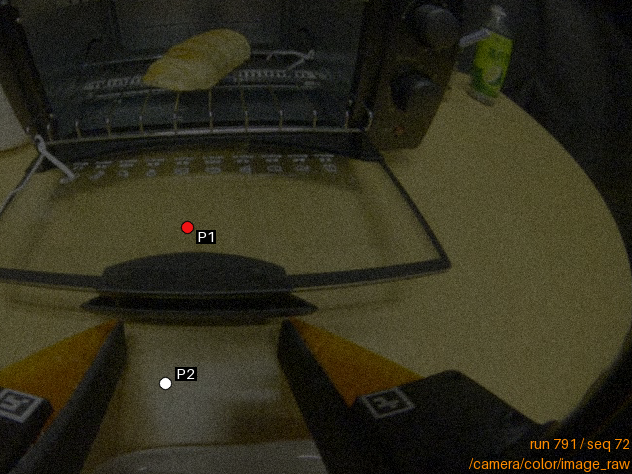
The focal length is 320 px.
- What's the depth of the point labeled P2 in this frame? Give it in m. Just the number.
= 0.127
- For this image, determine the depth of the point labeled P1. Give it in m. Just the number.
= 0.187
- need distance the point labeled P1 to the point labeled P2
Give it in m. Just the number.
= 0.109
